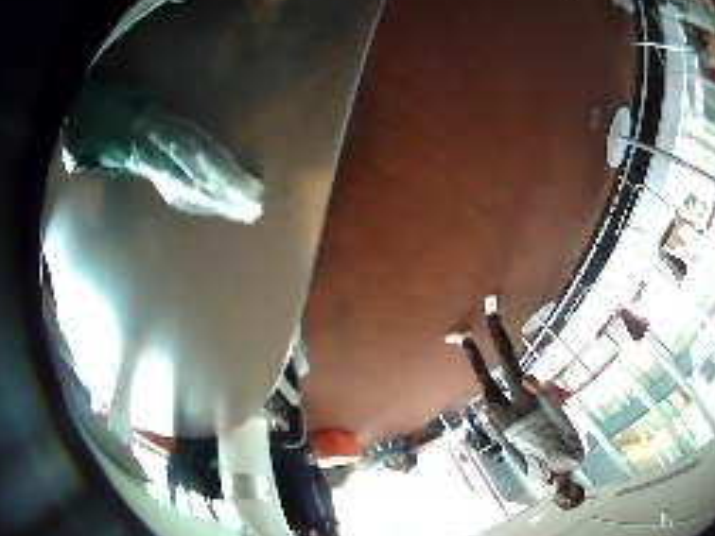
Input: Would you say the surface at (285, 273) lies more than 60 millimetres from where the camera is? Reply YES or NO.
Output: YES.
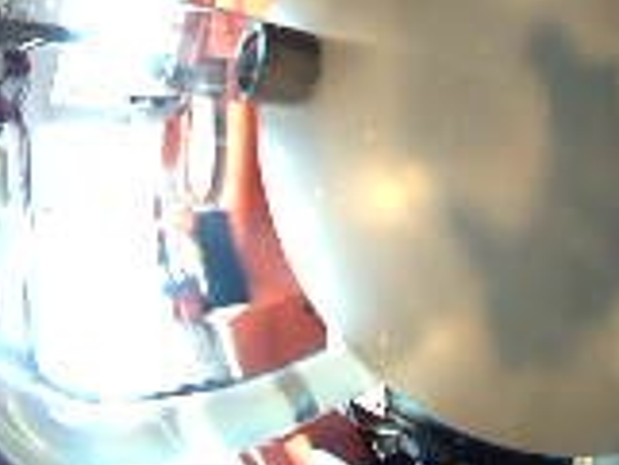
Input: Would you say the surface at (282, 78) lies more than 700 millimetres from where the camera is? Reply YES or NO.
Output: NO.
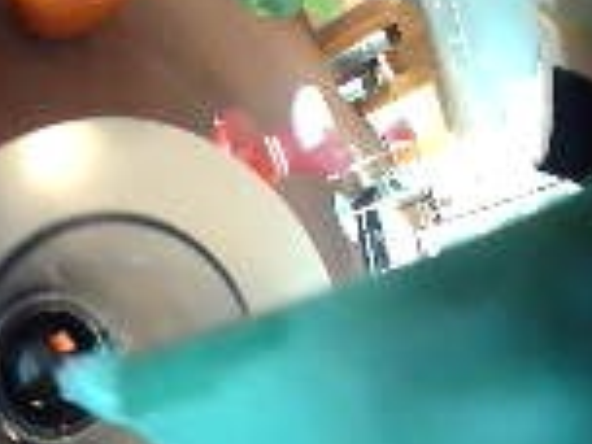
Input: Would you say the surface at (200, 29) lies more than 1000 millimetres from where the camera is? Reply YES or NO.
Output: YES.
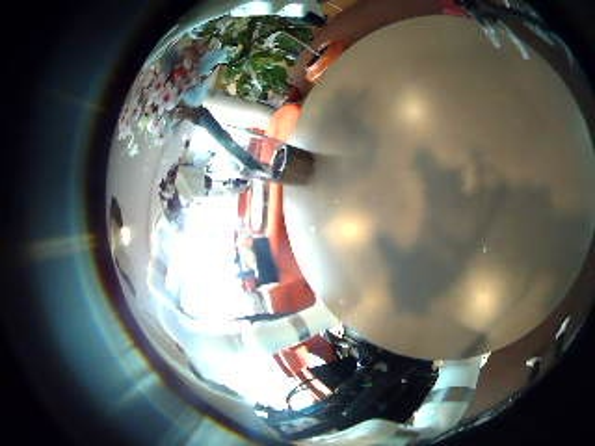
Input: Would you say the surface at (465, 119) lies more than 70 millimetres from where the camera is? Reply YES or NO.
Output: YES.
